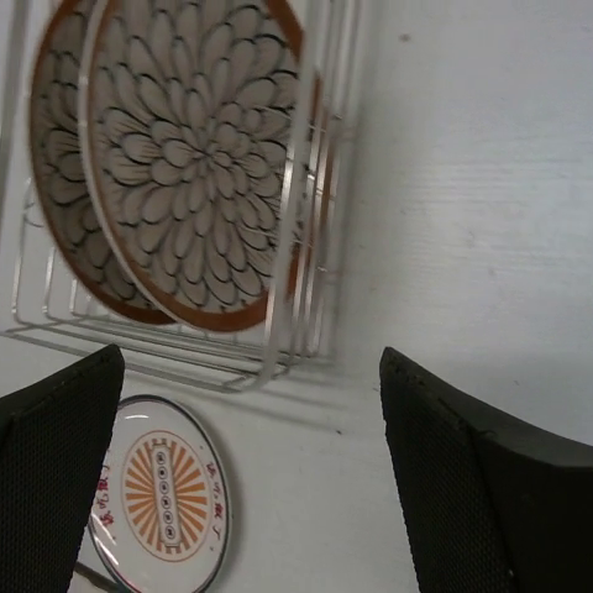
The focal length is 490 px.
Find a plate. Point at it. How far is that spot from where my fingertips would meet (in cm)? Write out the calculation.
Where the fingertips would meet: at (250, 357), depth ≈ 14.9 cm
Plate: at (63, 194), depth ≈ 25.6 cm
Forward = object depth - fingertip depth = 25.6 - 14.9 = 10.7 cm
Right of the fingertips ≈ -10.4 cm
Down from the fingertips ≈ -7.5 cm
Straight-line distance = sqrt(forward^2 + right^2 + down^2) = sqrt(10.7^2 + (-10.4)^2 + (-7.5)^2) = 16.7 cm
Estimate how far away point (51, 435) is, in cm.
10.1
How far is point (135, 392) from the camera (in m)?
0.463
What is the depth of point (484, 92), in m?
0.311
